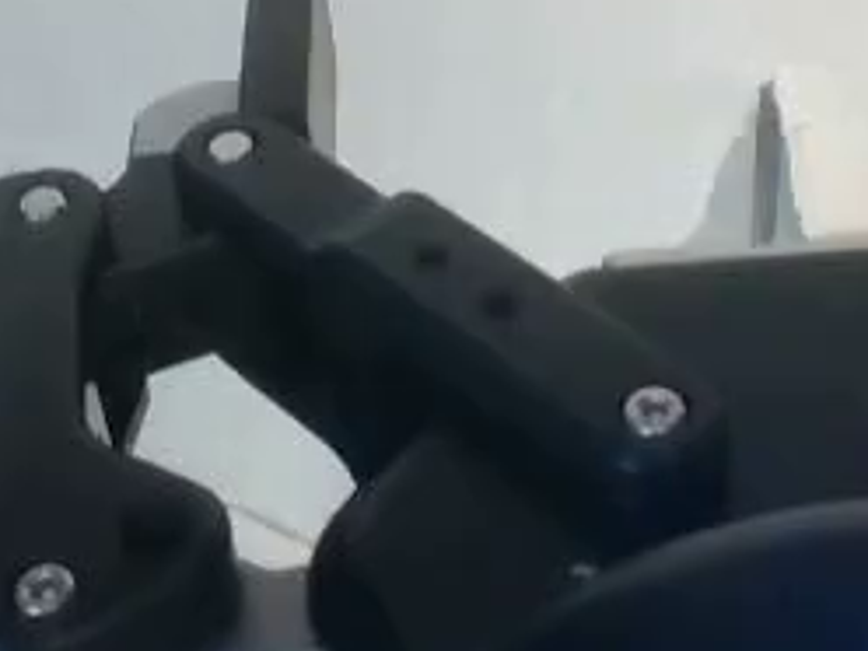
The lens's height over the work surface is 20 inches.
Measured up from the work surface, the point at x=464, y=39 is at 0 inches.
